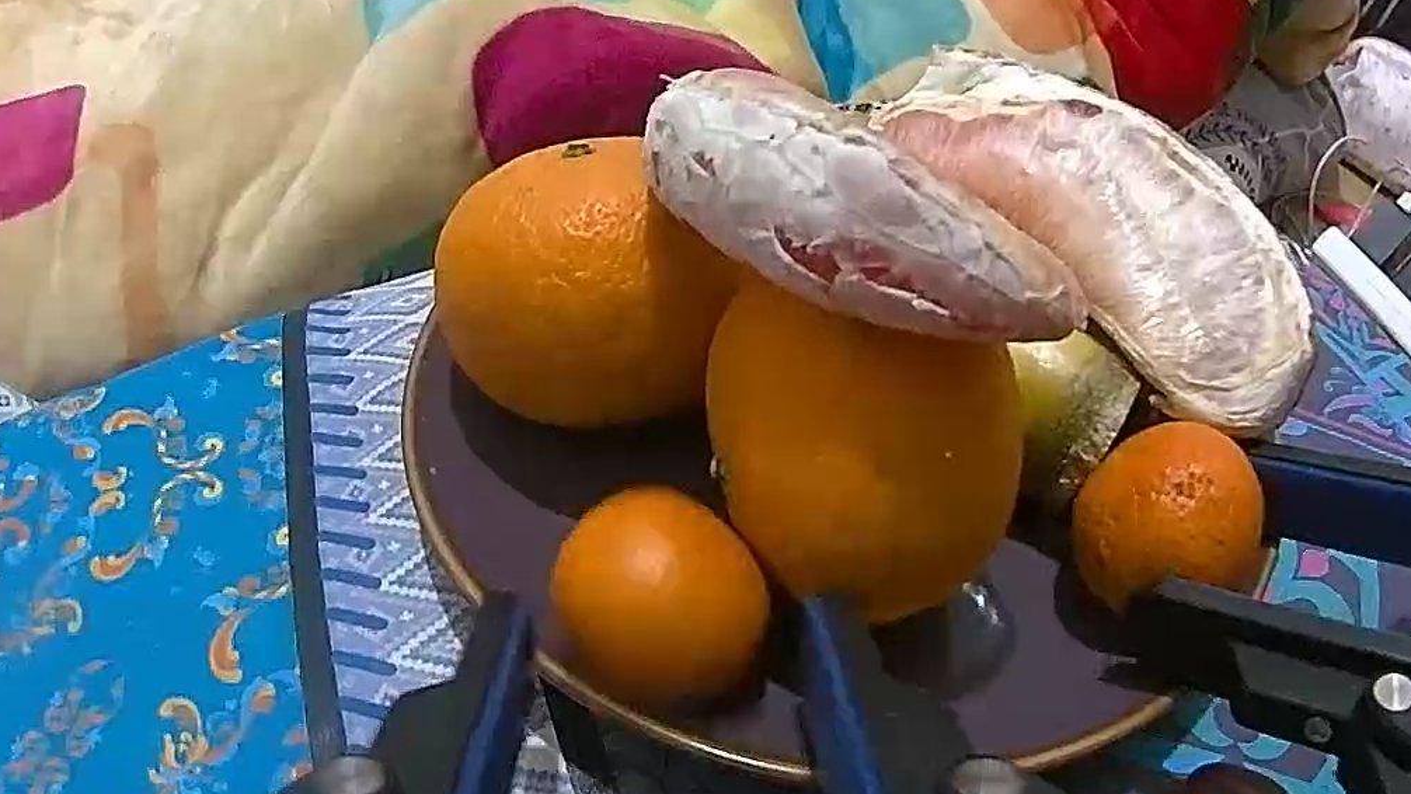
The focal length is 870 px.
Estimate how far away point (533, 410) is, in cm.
16.4
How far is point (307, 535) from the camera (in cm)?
17.6
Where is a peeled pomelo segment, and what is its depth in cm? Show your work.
Pixel: (781, 180)
Edges: (814, 302), (902, 155)
Size in pixels = sqrt((902 - 814)^2 + (302 - 155)^2) = 171 px
True size ≈ 2.1 cm
Distance = focal length * true size / size in pixels = 870 * 2.1 / 171 = 10.7 cm
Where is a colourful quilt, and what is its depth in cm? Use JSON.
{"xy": [143, 117], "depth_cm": 36.0}
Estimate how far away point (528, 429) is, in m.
0.18
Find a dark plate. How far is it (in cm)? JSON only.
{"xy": [1016, 648], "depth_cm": 14.3}
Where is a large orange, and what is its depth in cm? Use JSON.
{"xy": [867, 452], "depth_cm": 11.5}
